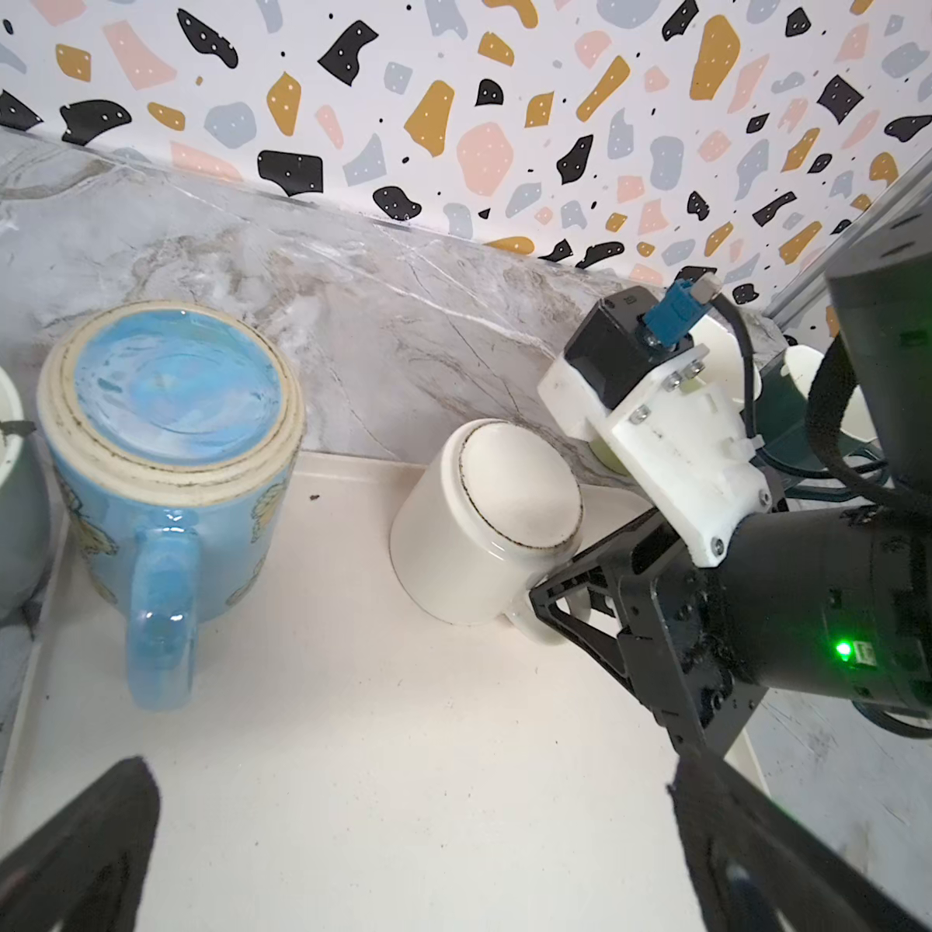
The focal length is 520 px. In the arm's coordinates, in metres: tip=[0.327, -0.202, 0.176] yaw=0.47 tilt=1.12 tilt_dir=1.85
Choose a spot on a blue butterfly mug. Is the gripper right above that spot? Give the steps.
Blue butterfly mug: at (175, 453)
Where the gripper would land: (280, 837)
Gap right in the image: about -0.064 m
Gap up in the image: about 0.089 m
Image right, in the arm's axes = (cos(yaw), sin(yaw)) = (cos(0.47), sin(0.47)) = (0.892, 0.453)
Image up, in the arm's axes = (-sin(yaw), cos(yaw)) = (-0.453, 0.892)
Move = gap right * image right + gap up * image up = -0.064 * (0.892, 0.453) + 0.089 * (-0.453, 0.892) = (-0.097, 0.050) m
New position = tip + move = (0.327, -0.202) + (-0.097, 0.050) = (0.230, -0.152) m
Distance to move = sqrt((-0.097)^2 + 0.050^2) = 0.109 m
Lined up (within 0.02 m)? 0.109 >= 0.02, so no
